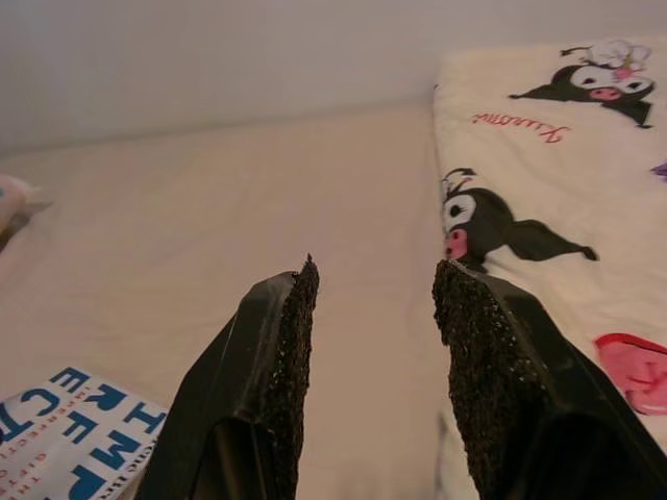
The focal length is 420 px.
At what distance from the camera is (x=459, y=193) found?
55.1 cm

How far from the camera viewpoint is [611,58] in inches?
29.13

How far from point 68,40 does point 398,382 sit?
94.7 cm

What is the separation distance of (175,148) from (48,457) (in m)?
0.652

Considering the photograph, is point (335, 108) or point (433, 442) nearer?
point (433, 442)

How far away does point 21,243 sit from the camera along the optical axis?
757 millimetres

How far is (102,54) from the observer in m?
0.881

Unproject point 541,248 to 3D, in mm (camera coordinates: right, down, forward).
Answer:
(218, 2, 444)

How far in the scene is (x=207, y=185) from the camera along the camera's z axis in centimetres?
78.5

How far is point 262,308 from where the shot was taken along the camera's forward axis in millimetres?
77

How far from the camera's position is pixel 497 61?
0.809 m

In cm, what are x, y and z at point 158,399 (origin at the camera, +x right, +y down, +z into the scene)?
(-18.3, 16.1, 44.2)

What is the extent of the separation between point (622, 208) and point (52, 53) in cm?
106.9

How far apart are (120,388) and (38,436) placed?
0.264 feet

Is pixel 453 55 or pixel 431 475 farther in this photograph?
pixel 453 55

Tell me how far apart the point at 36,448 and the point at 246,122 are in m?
0.724

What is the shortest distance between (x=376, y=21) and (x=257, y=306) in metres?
0.874

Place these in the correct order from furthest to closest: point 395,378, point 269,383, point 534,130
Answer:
point 534,130 > point 395,378 > point 269,383

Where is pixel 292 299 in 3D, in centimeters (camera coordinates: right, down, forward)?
(-0.8, 1.0, 8.1)

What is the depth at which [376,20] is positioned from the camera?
2.691ft

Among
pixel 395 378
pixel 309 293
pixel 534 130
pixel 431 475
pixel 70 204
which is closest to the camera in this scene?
pixel 309 293

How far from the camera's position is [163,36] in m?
0.852
